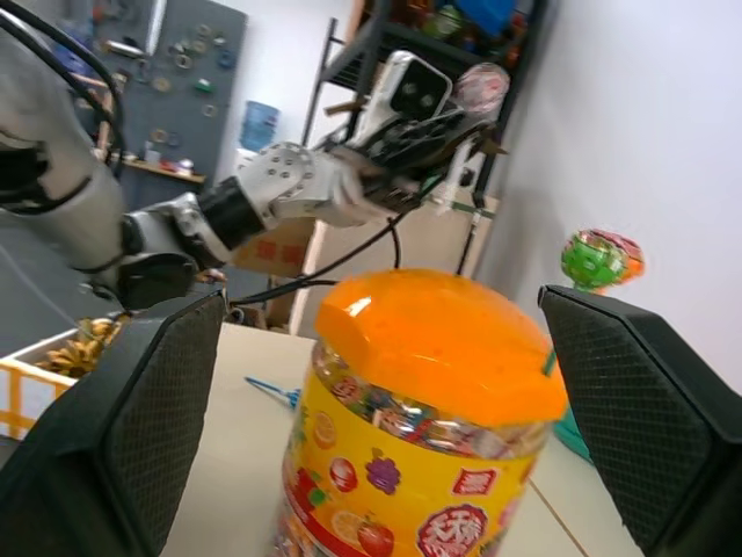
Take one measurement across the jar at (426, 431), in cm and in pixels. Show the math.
Actual size ≈ 12.8 cm
Endpoints: (301, 401), (535, 457)
Size in the image = sqrt((535 - 301)^2 + (457 - 401)^2) = 241 px
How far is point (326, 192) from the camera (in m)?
0.34
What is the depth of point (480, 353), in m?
0.21
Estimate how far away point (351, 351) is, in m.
0.23
